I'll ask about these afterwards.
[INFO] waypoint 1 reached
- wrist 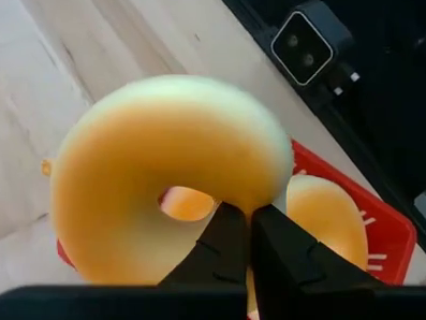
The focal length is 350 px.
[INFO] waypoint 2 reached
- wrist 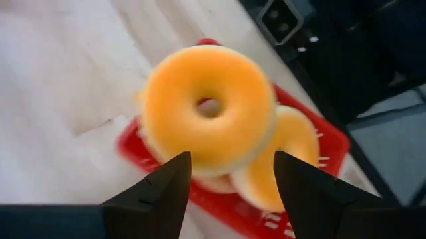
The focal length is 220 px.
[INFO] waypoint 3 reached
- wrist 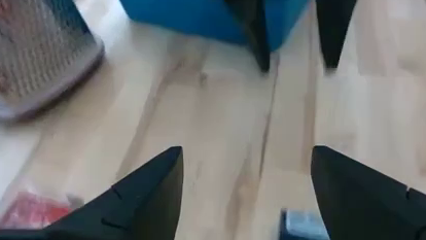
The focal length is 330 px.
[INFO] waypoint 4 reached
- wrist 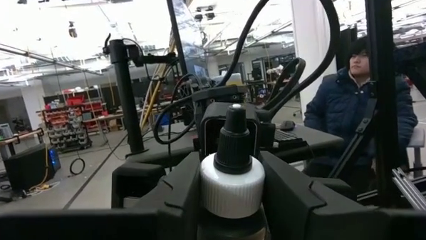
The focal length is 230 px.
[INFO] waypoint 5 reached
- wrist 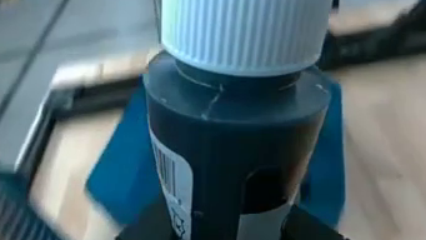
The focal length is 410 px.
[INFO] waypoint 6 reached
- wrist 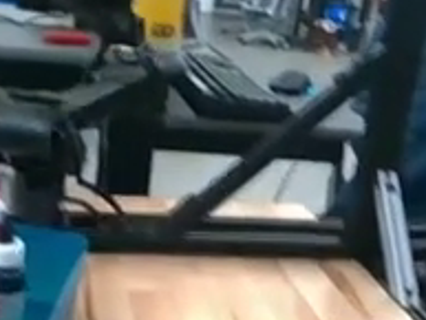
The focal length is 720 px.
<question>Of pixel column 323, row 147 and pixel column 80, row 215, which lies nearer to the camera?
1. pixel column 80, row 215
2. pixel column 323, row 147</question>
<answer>1</answer>
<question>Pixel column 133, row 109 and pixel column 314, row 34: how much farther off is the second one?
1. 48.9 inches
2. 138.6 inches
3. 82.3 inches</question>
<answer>2</answer>
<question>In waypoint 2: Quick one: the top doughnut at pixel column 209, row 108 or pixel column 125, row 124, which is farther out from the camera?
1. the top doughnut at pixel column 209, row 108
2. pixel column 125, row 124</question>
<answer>2</answer>
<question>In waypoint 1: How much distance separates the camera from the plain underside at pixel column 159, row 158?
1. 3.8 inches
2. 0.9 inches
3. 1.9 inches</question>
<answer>1</answer>
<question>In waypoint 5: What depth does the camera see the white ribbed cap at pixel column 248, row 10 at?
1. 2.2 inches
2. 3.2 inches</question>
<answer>1</answer>
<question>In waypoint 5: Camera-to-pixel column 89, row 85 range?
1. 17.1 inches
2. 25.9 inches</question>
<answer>2</answer>
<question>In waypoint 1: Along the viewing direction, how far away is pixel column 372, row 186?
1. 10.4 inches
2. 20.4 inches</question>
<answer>1</answer>
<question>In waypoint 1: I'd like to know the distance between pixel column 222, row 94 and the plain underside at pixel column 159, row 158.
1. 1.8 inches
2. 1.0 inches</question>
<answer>2</answer>
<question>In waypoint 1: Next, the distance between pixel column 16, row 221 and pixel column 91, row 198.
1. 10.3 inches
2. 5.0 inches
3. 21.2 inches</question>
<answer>2</answer>
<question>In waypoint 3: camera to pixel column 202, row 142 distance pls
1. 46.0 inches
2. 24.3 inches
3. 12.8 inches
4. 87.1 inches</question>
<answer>3</answer>
